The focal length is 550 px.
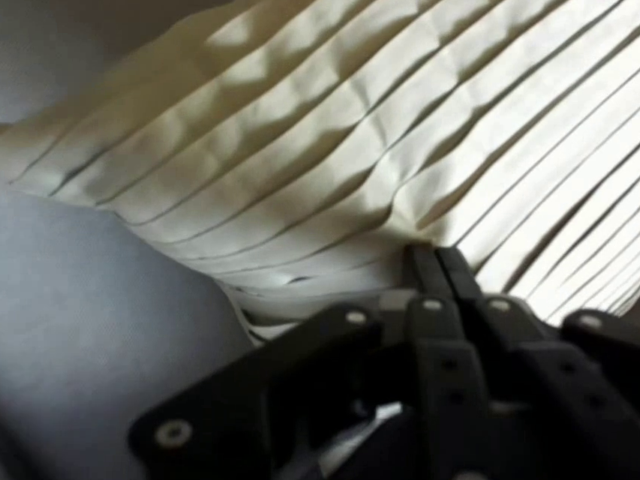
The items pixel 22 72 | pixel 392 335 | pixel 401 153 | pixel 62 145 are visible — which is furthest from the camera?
pixel 22 72

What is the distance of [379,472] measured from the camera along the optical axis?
0.08m

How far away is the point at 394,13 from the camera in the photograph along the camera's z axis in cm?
16.8

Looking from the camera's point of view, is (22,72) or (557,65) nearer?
(557,65)

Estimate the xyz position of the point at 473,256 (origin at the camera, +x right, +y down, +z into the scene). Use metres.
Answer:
(0.050, 0.005, 0.181)

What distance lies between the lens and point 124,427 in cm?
31.4

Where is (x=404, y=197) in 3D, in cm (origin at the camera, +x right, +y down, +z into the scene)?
(2.6, -1.3, 17.2)

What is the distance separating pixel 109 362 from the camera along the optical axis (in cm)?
30.0

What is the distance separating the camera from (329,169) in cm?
16.3

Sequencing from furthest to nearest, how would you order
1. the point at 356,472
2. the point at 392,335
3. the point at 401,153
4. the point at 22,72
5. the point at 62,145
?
the point at 22,72, the point at 401,153, the point at 62,145, the point at 392,335, the point at 356,472

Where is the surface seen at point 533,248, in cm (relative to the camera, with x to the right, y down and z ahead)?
(7.5, 0.3, 19.4)

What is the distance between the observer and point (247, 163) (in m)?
0.16

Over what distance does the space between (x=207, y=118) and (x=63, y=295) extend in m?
0.17

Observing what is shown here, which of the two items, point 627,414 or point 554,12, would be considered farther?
point 554,12

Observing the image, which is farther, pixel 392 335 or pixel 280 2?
pixel 280 2

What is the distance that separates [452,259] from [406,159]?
3.6cm

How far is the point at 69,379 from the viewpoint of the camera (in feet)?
0.96

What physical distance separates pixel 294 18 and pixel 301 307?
0.291ft

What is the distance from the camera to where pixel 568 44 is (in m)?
0.19

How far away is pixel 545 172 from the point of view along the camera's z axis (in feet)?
0.63

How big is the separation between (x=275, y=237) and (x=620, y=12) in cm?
15.1

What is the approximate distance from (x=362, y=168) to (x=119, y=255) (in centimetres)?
17.3
